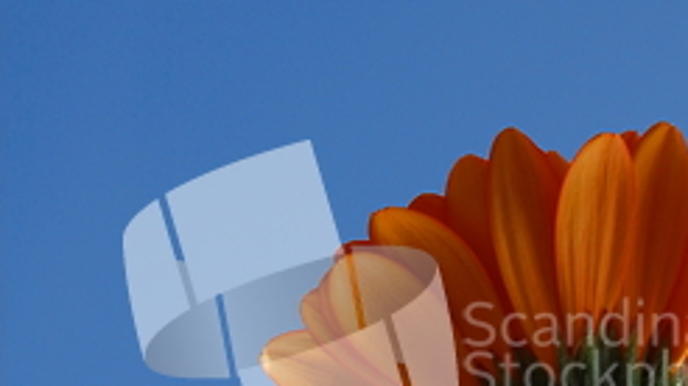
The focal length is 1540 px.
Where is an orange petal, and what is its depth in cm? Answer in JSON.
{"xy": [524, 230], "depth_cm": 20.2}
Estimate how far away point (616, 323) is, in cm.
20.4
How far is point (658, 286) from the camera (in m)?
0.203
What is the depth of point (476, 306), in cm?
20.1
